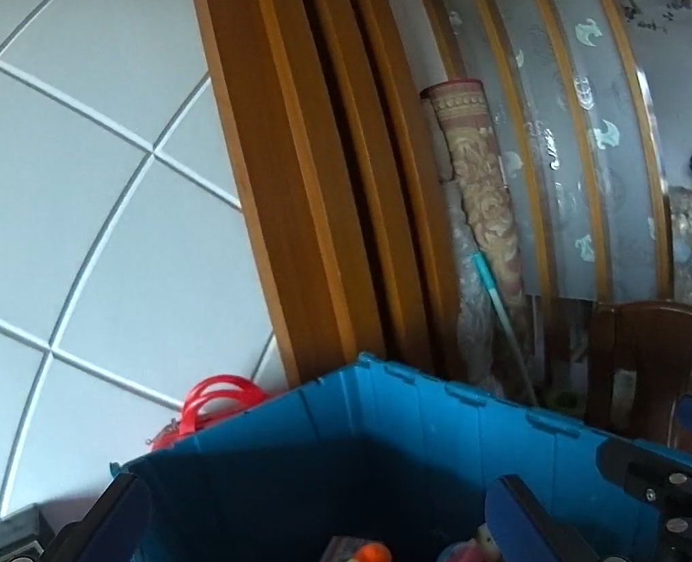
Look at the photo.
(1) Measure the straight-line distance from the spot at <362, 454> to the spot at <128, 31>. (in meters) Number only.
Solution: 0.950
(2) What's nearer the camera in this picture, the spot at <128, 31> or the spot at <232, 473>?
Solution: spot at <232, 473>
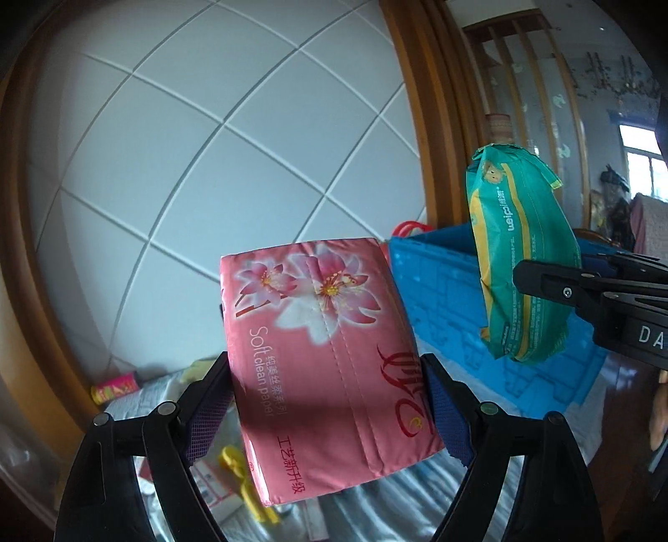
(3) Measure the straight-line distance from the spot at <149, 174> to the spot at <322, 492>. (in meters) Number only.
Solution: 0.837
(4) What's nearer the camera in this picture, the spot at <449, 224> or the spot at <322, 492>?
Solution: spot at <322, 492>
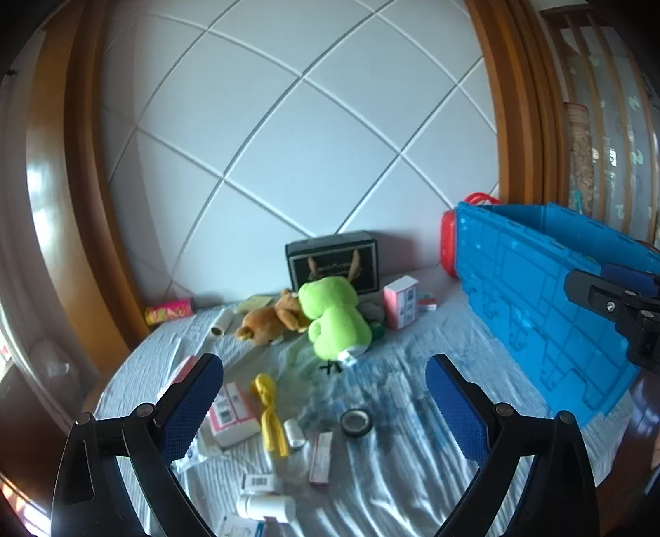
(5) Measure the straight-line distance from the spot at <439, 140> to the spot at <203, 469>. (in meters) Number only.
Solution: 1.157
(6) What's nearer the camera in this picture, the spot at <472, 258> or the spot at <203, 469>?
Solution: spot at <203, 469>
